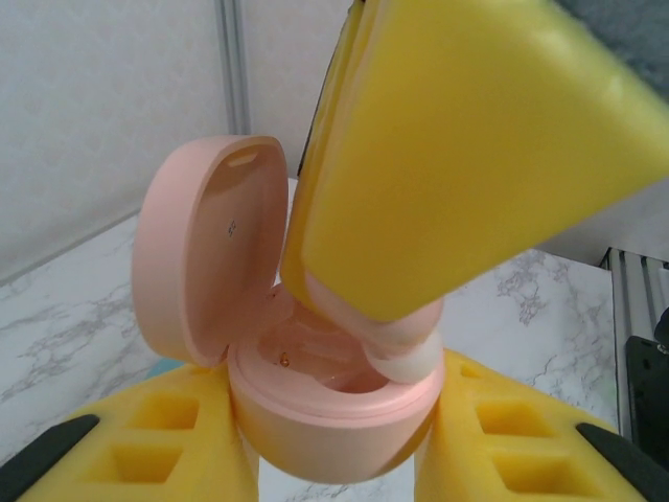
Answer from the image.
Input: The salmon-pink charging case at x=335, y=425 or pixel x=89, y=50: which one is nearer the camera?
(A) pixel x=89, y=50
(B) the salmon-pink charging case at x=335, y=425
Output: B
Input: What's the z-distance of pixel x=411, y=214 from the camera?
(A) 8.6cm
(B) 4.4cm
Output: B
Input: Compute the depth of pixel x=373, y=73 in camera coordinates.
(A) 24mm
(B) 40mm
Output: B
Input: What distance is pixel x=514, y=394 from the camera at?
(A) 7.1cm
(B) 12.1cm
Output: A
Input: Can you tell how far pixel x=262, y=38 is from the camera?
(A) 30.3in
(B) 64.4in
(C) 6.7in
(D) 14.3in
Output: A
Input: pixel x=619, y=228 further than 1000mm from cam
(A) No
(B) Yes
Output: A
